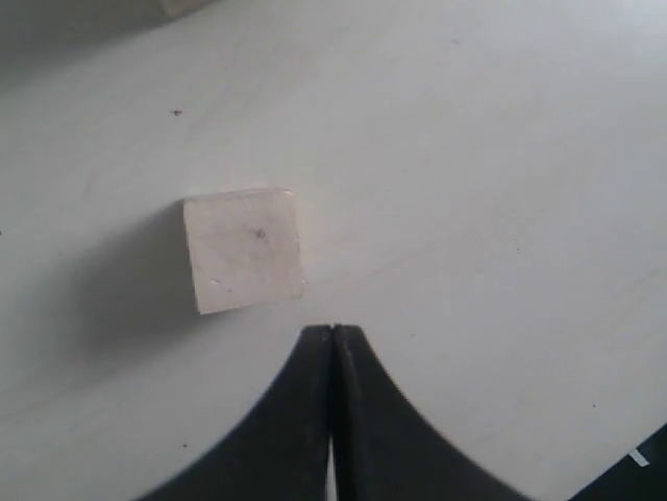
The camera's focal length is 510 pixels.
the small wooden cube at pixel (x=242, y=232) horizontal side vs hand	left
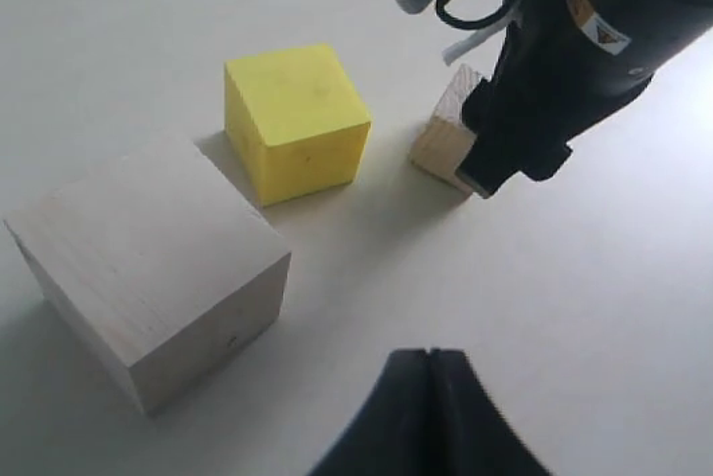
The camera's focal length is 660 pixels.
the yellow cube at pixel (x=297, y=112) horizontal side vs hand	left
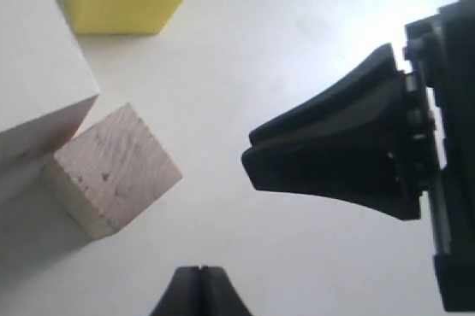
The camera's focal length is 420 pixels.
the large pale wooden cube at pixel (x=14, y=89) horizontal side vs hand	left
